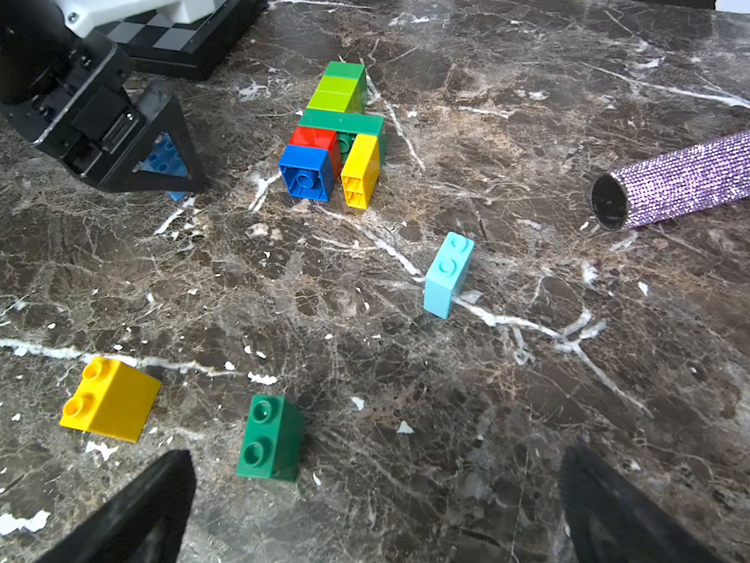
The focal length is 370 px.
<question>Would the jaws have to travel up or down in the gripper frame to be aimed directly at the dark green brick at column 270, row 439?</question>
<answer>down</answer>
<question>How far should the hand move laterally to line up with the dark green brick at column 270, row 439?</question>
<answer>left: 1.8 in</answer>
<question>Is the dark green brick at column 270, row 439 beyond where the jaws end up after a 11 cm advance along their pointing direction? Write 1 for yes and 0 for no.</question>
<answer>0</answer>
